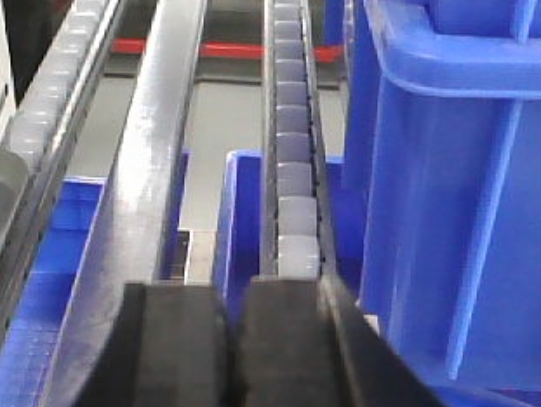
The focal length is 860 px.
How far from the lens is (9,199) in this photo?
0.46 metres

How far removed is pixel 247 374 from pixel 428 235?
25.5cm

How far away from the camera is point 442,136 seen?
12.26 inches

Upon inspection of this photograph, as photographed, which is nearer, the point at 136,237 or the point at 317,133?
the point at 136,237

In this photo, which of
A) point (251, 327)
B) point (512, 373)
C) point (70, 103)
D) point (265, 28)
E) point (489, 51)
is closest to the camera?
point (251, 327)

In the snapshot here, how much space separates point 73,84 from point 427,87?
1.228ft

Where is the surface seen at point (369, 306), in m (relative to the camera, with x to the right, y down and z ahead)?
(0.047, 0.049, 0.427)

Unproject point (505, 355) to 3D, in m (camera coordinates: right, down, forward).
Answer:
(0.094, 0.060, 0.365)

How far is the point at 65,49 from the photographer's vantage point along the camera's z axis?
2.165 feet

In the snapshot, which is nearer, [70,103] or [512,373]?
[512,373]

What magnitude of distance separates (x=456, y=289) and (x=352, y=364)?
0.27 meters

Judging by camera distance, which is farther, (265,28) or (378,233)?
(265,28)

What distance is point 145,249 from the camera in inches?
17.88

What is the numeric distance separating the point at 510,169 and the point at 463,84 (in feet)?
0.16

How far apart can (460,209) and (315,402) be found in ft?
0.82

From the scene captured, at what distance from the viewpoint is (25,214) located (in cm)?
46.7

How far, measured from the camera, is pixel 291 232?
48.2 centimetres

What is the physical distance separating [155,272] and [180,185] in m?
0.08

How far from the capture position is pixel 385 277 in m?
0.39

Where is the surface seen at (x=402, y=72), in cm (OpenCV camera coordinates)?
(4.4, -4.4, 28.5)

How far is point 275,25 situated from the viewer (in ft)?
2.53

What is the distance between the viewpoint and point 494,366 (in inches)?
14.52

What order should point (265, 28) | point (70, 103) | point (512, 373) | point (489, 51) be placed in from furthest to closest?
point (265, 28) > point (70, 103) > point (512, 373) > point (489, 51)
